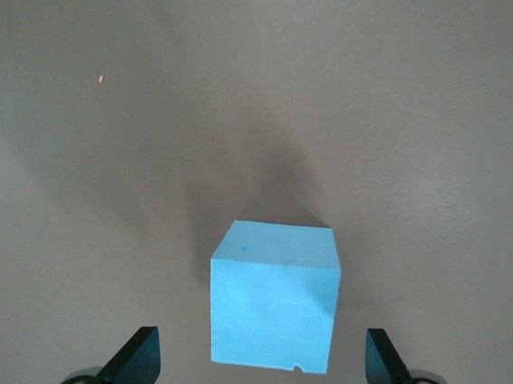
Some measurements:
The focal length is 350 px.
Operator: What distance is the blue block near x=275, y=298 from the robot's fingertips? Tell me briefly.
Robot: From the fingertips, the distance to the blue block near x=275, y=298 comes to 2.4 centimetres.
